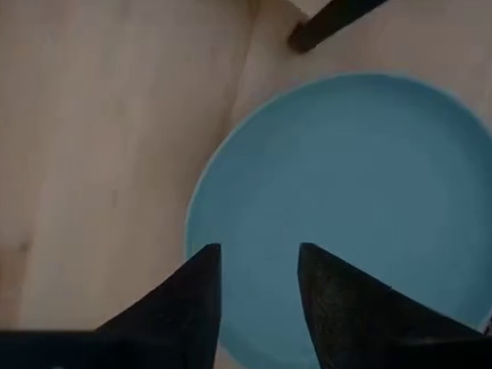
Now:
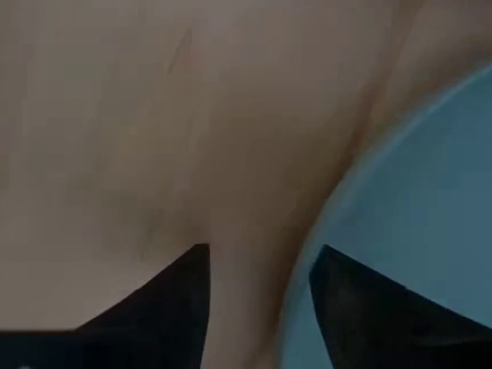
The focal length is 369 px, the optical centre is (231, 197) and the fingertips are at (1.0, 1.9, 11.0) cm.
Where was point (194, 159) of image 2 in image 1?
[131, 164]
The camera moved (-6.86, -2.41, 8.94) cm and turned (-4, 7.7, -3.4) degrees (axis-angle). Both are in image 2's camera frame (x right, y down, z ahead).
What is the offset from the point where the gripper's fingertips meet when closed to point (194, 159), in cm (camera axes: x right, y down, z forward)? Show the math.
Same point in image 1: (131, 164)
Lens distortion: small
Corrected for the turn = (131, 164) rotated by (4, -7.7, 3.4) degrees = (77, 128)
Disparity in x = 77 − 194 = -117 px
Pixels from centre = 77 − 231 = -154 px
Depth = (focal length × move right − pixels from centre × move ahead) / disparity = (369 × (-6.86) − (-154) × 8.94) / (-117) = (-2531.34 − (-1376.76)) / (-117) = -1154.58 / (-117) = 9.9 cm
Right of the camera = (x − centre x) × depth / focal length = (194 − 231) × 9.9 / 369 = -1.0 cm
Down from the camera = (y − centre y) × depth / focal length = (159 − 197) × 9.9 / 369 = -1.0 cm
Offset = (right, down, depth) − fingertips = (-1.0, -1.0, 9.9) − (1.0, 1.9, 11.0) = (-2.0, -2.9, -1.1) cm
Between the fingers? no
